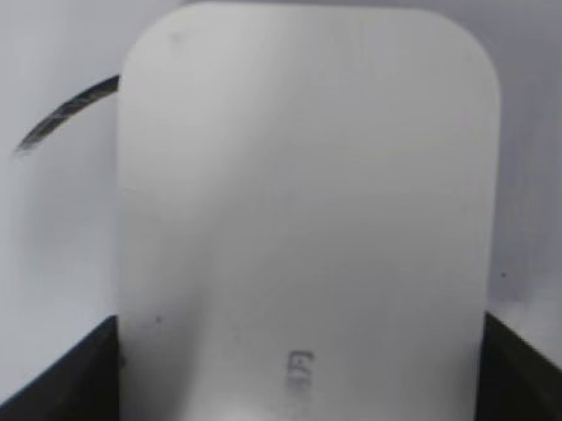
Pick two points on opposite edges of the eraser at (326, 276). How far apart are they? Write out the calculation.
Real span ~ 6.1 cm
Opposite edges: (119, 276), (487, 277)
Apparent span = sqrt((487 - 119)**2 + (277 - 276)**2) = 368 px
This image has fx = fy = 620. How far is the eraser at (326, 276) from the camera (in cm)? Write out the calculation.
Depth = focal length * real span / apparent span = 620 * 6.1 / 368 = 10.3 cm
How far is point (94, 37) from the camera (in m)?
0.136
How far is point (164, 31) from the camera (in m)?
0.101
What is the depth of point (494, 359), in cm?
9.9
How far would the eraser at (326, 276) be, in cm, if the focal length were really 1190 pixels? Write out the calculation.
Depth = focal length * real span / apparent span = 1190 * 6.1 / 368 = 19.7 cm
